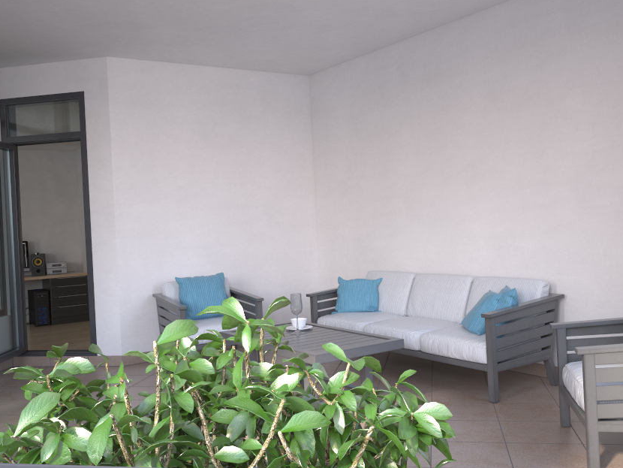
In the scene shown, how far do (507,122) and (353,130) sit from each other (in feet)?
6.42

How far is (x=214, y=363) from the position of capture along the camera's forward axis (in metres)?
1.04

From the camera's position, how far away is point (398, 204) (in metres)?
6.34

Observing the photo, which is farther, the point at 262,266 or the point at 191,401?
the point at 262,266

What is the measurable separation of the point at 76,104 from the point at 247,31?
187 centimetres

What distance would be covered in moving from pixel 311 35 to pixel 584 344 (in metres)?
3.45

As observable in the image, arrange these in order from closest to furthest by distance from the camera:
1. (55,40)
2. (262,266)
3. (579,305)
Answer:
(579,305) < (55,40) < (262,266)

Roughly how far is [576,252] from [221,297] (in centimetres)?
313

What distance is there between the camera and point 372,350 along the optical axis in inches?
166

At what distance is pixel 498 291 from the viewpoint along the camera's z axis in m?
5.10

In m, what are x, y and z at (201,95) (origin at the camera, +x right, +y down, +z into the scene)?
(-1.12, -1.41, 6.70)

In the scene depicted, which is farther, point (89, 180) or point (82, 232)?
point (82, 232)

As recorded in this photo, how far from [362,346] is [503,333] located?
1.04 m

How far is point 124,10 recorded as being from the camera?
4883 millimetres

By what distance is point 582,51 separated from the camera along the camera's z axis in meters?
4.69

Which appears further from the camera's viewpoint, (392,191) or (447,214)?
(392,191)

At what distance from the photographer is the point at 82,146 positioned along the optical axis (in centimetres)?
623

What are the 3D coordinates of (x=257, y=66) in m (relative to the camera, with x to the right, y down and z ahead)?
(-0.56, -1.74, 6.87)

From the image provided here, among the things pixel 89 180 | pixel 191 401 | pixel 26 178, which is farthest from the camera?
pixel 26 178

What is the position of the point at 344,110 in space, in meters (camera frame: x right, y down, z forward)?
(0.34, -1.30, 6.96)

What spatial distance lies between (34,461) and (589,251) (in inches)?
181

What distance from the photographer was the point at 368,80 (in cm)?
660

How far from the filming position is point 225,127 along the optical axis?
22.5 ft
